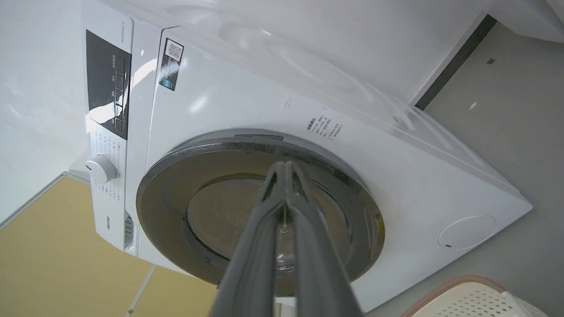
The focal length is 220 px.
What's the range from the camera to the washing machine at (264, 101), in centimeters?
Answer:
30.9 centimeters
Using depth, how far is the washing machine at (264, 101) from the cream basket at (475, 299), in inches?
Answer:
20.0 inches
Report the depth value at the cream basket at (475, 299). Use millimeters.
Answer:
371 millimeters
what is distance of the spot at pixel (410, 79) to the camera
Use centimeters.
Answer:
74.5 centimeters
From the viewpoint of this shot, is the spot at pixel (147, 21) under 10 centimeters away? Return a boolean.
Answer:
false
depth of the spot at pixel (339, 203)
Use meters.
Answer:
0.365 meters
